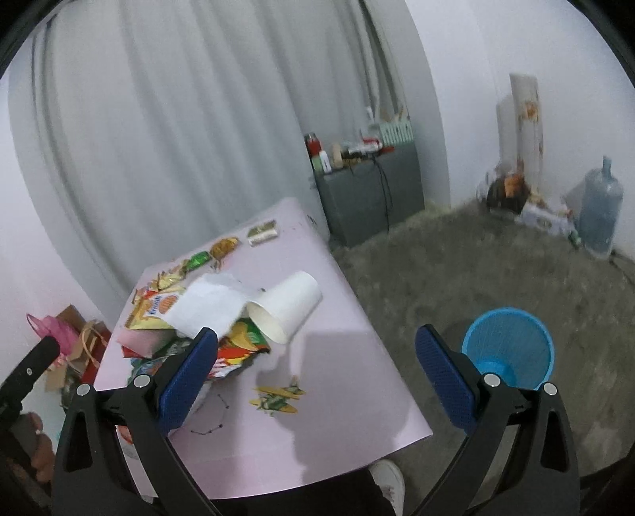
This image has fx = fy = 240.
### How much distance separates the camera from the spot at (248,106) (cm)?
About 90.3 centimetres from the camera.

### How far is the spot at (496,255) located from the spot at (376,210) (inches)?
They're about 25.3 inches apart.

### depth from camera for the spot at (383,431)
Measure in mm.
Its depth is about 181 millimetres.

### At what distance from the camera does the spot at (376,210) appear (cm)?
It's roughly 120.2 centimetres from the lens.

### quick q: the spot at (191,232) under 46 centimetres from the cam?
no

